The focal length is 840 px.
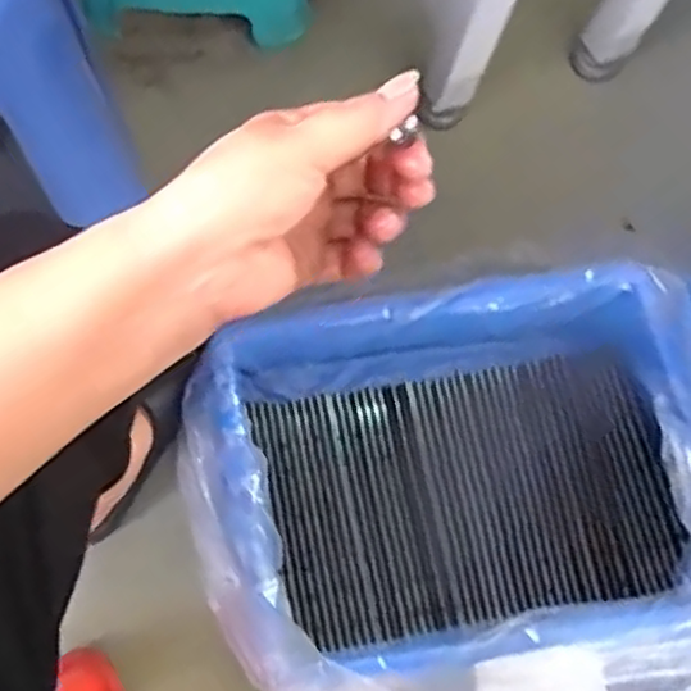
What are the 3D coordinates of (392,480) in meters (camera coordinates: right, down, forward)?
(0.040, 0.126, 0.822)

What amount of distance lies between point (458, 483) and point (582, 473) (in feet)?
0.354

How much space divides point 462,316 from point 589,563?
9.35 inches

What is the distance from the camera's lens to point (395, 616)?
30.39 inches

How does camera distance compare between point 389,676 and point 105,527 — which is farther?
point 105,527

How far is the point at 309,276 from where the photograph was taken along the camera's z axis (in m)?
0.393

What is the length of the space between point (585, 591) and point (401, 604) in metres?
0.154

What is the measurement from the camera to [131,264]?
1.035 ft

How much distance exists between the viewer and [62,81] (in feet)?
1.889

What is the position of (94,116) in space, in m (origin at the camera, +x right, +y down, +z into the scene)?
(-0.198, -0.181, 0.628)

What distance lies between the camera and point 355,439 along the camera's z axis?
827mm

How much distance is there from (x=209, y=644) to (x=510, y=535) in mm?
296

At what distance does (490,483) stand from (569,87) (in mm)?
505

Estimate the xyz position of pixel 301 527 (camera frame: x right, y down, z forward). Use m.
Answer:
(-0.044, 0.166, 0.784)

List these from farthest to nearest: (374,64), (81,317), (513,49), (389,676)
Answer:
(374,64) > (513,49) > (389,676) > (81,317)

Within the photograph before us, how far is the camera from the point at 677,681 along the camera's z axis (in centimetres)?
66.8

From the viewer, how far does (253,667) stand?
0.683 m

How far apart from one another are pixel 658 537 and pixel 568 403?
13.1 cm

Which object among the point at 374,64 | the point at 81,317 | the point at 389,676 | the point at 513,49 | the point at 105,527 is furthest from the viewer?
the point at 374,64

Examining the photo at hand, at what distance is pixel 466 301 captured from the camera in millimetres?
794

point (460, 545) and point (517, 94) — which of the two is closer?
point (460, 545)

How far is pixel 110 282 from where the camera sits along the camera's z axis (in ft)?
1.032

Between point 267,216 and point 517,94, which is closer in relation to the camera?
point 267,216
